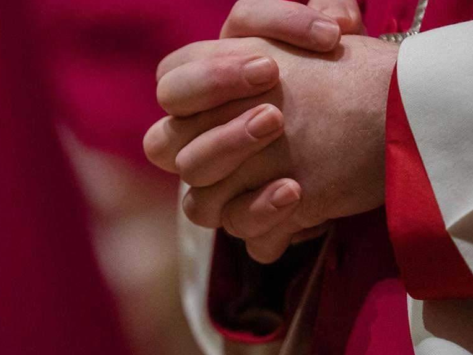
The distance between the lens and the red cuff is 21.9 inches.
